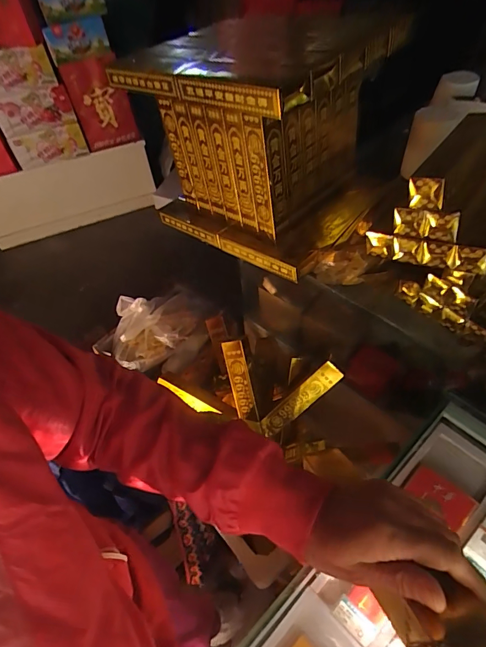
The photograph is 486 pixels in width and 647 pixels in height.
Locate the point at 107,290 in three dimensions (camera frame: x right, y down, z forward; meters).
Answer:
(-0.798, -0.189, 2.371)

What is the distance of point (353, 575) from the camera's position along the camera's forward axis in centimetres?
25.4

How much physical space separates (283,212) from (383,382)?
392 mm

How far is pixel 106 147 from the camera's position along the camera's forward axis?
2049mm

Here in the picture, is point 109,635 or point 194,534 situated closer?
point 109,635

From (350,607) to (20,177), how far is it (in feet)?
7.403

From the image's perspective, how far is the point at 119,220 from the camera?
2359 mm

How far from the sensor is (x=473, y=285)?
1.880 ft

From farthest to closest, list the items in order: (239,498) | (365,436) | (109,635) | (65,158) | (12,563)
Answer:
(65,158), (365,436), (239,498), (109,635), (12,563)

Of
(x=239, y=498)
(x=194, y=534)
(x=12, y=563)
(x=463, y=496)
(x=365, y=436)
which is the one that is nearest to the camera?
(x=12, y=563)

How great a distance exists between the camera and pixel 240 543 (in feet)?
2.598

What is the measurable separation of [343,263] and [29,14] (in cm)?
175.2

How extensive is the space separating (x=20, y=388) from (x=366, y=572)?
10.32 inches

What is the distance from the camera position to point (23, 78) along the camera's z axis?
1742 mm

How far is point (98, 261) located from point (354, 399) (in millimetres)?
1959

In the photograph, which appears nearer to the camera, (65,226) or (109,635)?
(109,635)

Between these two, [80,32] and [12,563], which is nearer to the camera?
[12,563]

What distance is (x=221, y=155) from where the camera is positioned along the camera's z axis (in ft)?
2.222

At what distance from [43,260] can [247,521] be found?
2331 mm

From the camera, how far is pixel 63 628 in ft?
0.629

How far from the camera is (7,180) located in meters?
2.012

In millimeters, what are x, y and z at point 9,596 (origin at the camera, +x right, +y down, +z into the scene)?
(-109, 128, 180)

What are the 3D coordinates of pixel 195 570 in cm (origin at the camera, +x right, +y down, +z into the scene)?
(-12.9, 67.3, 103.0)
